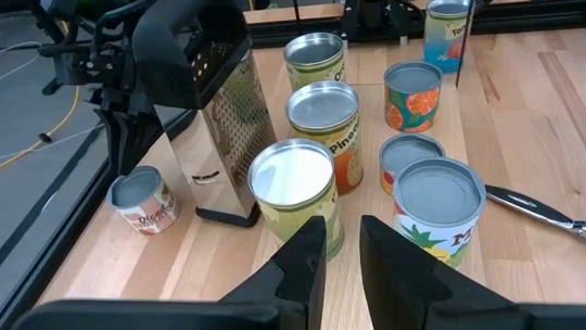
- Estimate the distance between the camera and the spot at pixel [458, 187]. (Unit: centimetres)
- approx. 25.6 cm
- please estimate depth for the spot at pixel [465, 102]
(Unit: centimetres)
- approx. 49.5 cm
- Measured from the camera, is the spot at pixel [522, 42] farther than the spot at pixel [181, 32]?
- yes
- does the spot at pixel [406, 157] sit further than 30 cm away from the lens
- yes
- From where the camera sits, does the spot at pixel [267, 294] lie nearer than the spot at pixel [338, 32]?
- yes
